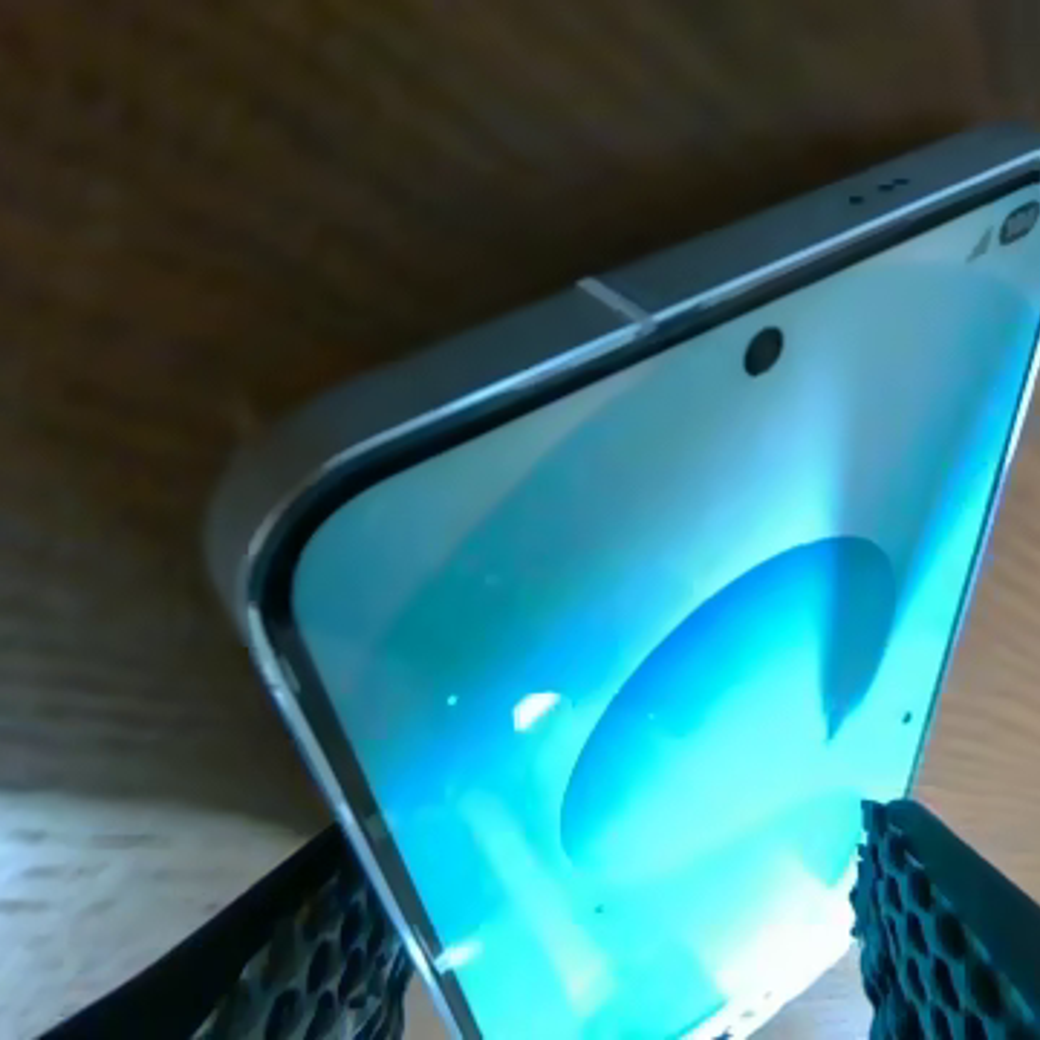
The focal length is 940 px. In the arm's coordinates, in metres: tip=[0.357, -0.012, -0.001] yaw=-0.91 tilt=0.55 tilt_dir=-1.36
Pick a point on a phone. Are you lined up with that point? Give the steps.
Phone: at (596, 550)
Where the gripper would land: (616, 853)
Error right in the image ~ -0.002 m
Error up in the image ~ 0.042 m
Image right, in the arm's axes = (cos(yaw), sin(yaw)) = (cos(-0.91), sin(-0.91)) = (0.614, -0.790)
Image up, in the arm's axes = (-sin(yaw), cos(yaw)) = (0.790, 0.614)
Move = error right * image right + error up * image up = -0.002 * (0.614, -0.790) + 0.042 * (0.790, 0.614) = (0.032, 0.027) m
New position = tip + move = (0.357, -0.012) + (0.032, 0.027) = (0.389, 0.015) m
Distance to move = sqrt(0.032**2 + 0.027**2) = 0.042 m
Lined up (within 0.02 m)? 0.042 >= 0.02, so no
